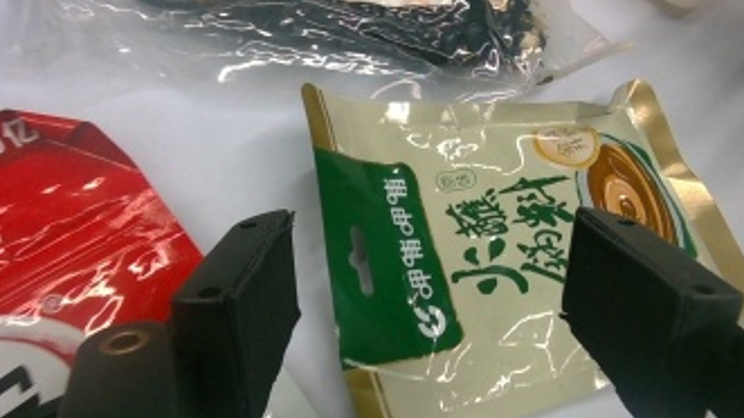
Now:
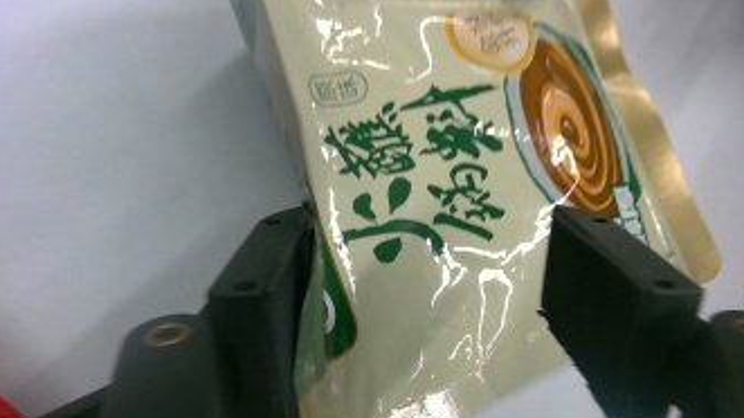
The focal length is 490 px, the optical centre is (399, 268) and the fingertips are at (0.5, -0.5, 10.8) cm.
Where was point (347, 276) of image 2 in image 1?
[457, 300]
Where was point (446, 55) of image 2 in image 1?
[532, 157]
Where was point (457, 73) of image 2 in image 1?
[540, 168]
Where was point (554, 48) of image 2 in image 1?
[615, 150]
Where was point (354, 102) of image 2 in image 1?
[466, 188]
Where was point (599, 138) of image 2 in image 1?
[654, 212]
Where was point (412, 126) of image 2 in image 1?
[506, 204]
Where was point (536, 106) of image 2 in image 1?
[599, 191]
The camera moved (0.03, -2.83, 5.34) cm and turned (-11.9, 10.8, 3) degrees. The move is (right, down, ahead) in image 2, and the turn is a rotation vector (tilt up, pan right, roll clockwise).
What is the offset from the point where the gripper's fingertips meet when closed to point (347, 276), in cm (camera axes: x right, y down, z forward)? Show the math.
Match in image 1: (457, 300)
Lens distortion: small
Corrected for the turn = (457, 300) rotated by (11.9, -10.8, -3) degrees = (363, 197)
Shift in y = 197 - 276 = -79 px
Pixels from centre = 197 - 268 = -71 px
Depth = (focal length * move down - pixels from centre * move ahead) / shift = (490 * (-2.83) - (-71) * 5.34) / (-79) = (-1386.7 - (-379.14)) / (-79) = -1007.56 / (-79) = 12.8 cm
Right of the camera = (x - centre x) * depth / focal length = (347 - 399) * 12.8 / 490 = -1.4 cm
Down from the camera = (y - centre y) * depth / focal length = (276 - 268) * 12.8 / 490 = 0.2 cm
Offset = (right, down, depth) - fingertips = (-1.4, 0.2, 12.8) - (0.5, -0.5, 10.8) = (-1.9, 0.7, 2.0) cm
Would the fingertips close on that exact spot? no
